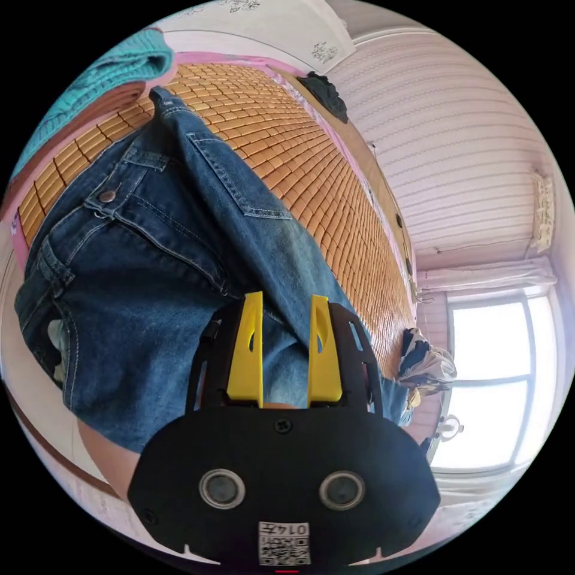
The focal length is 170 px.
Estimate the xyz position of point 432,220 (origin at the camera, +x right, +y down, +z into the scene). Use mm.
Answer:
(1767, -888, 1504)

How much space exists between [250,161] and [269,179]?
0.050m

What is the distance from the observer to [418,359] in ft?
2.506

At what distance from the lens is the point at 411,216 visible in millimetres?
1614

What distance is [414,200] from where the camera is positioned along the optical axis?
143.5 centimetres

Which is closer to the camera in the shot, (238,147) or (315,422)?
(315,422)

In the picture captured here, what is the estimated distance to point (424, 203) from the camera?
1.394 metres

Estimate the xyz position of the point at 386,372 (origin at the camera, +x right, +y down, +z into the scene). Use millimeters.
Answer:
(461, 374, 664)

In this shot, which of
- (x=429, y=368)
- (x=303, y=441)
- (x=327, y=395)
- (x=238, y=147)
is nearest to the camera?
(x=303, y=441)

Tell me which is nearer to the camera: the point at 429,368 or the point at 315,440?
the point at 315,440

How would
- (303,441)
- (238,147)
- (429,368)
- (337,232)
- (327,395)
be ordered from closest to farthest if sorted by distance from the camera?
1. (303,441)
2. (327,395)
3. (238,147)
4. (337,232)
5. (429,368)

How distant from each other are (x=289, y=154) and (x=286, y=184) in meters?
0.108

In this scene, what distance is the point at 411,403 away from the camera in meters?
0.651

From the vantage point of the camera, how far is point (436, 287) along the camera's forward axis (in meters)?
1.760

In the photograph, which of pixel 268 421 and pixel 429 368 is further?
pixel 429 368

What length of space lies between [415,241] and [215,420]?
8.627 ft

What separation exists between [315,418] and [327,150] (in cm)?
70.6

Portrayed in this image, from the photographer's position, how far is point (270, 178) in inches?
10.52

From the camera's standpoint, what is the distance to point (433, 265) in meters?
1.900

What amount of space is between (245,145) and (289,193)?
12.8 cm

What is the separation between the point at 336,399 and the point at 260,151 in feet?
1.245

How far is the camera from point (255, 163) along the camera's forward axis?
0.246 m

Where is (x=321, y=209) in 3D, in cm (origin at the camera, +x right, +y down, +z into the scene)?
(7.9, -19.7, 36.9)
